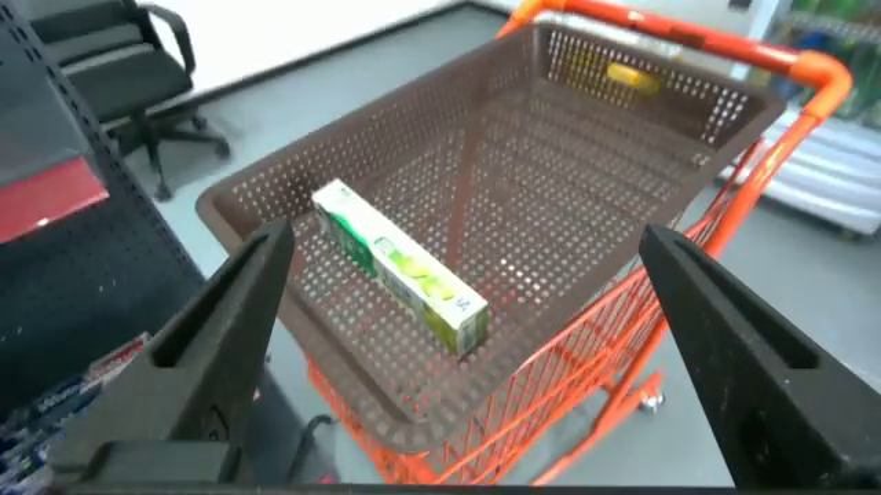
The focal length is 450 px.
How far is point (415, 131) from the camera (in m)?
0.567
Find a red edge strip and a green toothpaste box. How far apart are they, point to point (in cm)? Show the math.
Red edge strip: at (47, 197), depth ≈ 39.0 cm
Green toothpaste box: at (445, 303), depth ≈ 37.2 cm
Difference in the image plane ≈ 35.5 cm
Depth difference = 39.0 - 37.2 = 1.8 cm
Straight-line distance = √(difference in the image plane² + depth difference²) = √(35.5² + 1.8²) = 35.5 cm
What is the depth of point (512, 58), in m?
0.619
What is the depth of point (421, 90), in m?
0.552
